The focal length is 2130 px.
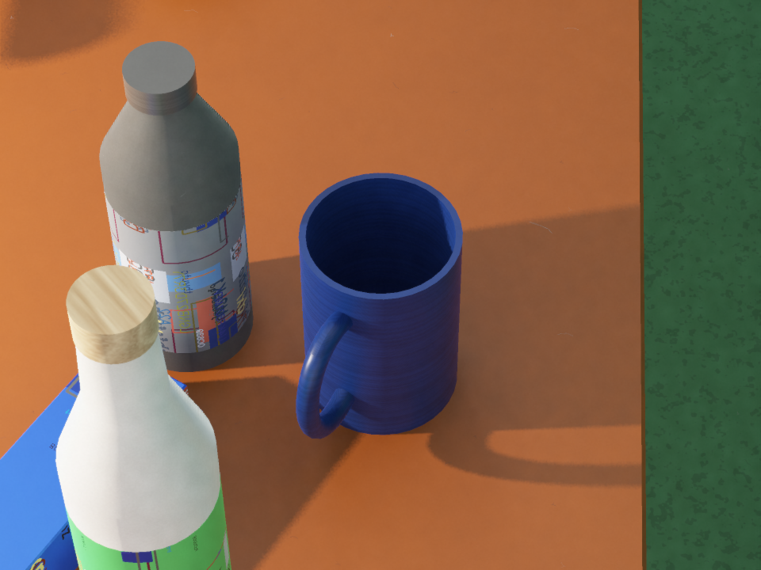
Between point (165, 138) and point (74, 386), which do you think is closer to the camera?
point (165, 138)

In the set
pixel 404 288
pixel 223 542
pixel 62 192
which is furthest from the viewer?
pixel 62 192

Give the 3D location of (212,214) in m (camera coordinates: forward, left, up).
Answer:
(0.910, 0.072, 0.030)

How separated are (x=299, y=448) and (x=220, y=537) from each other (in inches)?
5.41

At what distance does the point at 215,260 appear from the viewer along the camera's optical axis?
93.3cm

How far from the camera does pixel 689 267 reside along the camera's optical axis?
2025mm

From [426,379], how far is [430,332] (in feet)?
0.11

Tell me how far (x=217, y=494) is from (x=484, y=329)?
0.23m

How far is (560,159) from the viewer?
3.509 feet

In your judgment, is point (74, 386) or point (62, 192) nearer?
point (74, 386)

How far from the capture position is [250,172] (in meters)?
1.06

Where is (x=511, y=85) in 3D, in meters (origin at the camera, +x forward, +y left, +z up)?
(1.101, -0.068, 0.104)

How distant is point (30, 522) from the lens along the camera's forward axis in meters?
0.90

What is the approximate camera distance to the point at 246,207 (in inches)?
41.37

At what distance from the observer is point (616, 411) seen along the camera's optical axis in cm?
97.5

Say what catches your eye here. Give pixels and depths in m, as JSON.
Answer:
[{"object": "mug", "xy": [378, 333], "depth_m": 0.907}]

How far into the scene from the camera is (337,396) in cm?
94.6

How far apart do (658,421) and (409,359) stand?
3.355 feet
